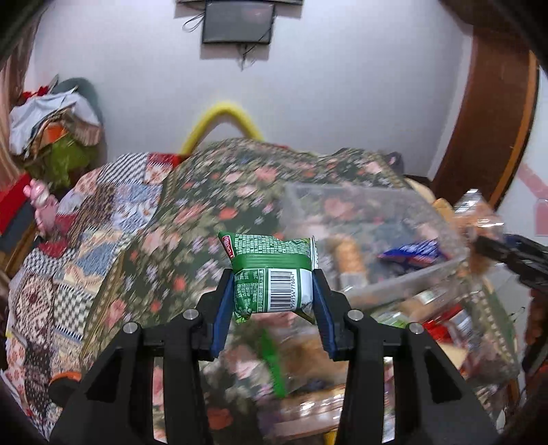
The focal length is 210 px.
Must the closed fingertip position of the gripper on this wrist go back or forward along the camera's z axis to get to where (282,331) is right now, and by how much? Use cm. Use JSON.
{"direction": "forward", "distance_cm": 4.8}

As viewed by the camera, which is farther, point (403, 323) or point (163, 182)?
point (163, 182)

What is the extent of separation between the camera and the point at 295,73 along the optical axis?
42.88 inches

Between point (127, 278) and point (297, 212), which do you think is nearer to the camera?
point (297, 212)

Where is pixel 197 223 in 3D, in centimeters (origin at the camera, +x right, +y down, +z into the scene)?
(-11.7, 0.3, 30.3)

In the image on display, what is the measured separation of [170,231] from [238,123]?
3.819 feet

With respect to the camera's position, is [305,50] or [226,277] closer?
[226,277]

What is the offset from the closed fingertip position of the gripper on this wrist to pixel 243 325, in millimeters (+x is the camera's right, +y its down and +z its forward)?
(-34, 77, 74)

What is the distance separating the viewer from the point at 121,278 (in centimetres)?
28.9

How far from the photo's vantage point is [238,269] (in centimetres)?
10.6

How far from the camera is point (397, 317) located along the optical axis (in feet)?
0.583

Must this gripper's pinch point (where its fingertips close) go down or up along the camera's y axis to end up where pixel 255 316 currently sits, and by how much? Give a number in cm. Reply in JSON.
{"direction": "down", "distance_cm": 7.0}

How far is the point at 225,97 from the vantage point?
112.4 cm

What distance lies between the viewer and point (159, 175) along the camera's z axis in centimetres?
70.3

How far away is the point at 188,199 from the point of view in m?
0.385

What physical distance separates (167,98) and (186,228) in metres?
1.194

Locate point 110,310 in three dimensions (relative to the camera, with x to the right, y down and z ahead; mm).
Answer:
(-262, 142, 236)

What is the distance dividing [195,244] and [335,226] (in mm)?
213

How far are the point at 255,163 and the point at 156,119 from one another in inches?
43.59

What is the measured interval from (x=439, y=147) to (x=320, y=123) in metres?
1.459

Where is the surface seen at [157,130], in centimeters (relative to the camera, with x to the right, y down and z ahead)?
(-77.6, -60.2, 114.8)

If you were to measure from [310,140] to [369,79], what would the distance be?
0.673 m

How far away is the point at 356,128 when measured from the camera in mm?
1424

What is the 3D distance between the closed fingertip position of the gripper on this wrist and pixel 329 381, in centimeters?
12.0

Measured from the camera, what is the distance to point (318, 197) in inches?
11.12

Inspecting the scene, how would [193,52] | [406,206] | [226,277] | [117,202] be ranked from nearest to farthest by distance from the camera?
[226,277] → [406,206] → [117,202] → [193,52]

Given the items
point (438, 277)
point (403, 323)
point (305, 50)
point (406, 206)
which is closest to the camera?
point (403, 323)
